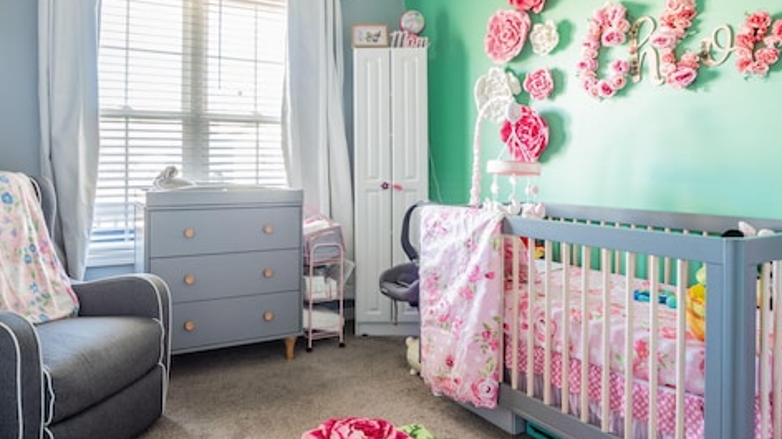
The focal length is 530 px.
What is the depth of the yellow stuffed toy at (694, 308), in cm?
143.7
